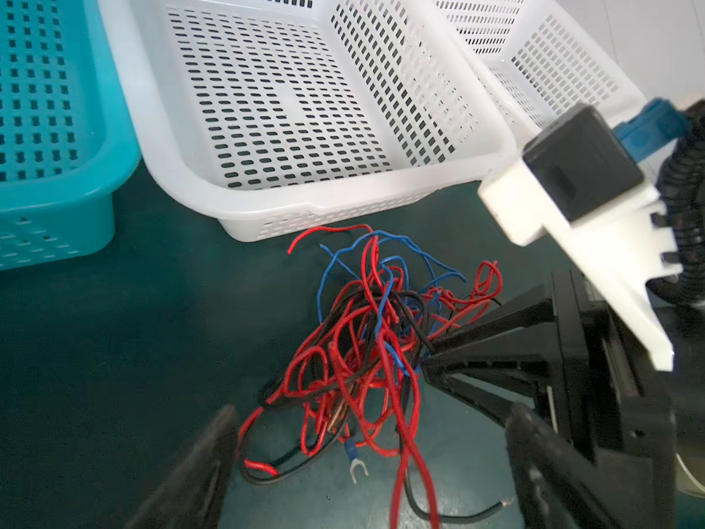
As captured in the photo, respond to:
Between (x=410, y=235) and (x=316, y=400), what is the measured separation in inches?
6.72

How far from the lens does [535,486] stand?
8.0cm

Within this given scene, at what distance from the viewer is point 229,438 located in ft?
0.309

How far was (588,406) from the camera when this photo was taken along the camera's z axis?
112 mm

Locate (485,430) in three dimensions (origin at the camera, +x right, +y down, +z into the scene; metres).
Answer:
(0.111, 0.128, 0.243)

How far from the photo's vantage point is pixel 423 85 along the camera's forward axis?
298 millimetres

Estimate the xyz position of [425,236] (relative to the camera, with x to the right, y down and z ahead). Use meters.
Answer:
(0.077, -0.029, 0.307)

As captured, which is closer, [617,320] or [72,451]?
[617,320]

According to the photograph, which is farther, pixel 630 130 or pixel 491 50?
pixel 491 50

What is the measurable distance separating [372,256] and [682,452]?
0.195 meters

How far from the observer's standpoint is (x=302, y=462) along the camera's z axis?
0.198 meters

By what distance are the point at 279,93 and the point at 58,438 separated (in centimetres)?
29.8

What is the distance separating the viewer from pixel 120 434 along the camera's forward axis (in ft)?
0.581

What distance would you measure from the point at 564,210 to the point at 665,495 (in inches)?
3.57

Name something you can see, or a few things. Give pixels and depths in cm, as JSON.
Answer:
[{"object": "blue fork terminal", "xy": [353, 457], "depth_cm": 20.7}]

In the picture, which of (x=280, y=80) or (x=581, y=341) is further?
(x=280, y=80)

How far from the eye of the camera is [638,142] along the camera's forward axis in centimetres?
9.1

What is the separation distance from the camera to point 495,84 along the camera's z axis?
0.270m
